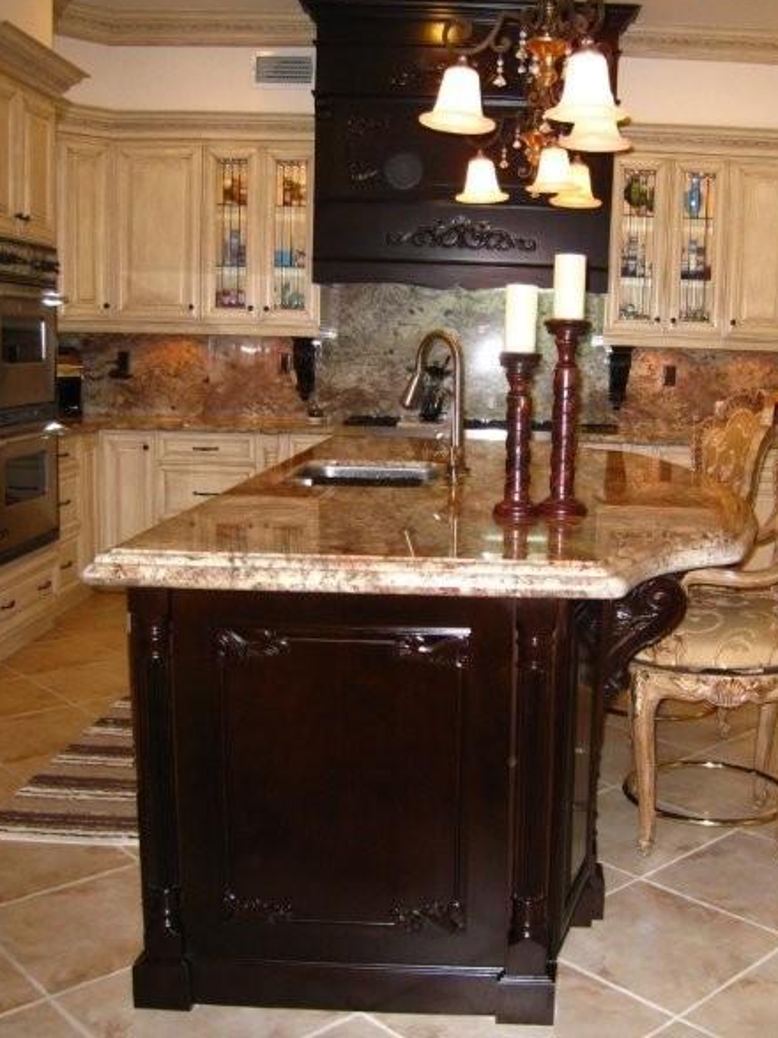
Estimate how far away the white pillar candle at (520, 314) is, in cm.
244.9
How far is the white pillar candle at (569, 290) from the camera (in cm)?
247.9
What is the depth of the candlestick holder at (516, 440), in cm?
245.9
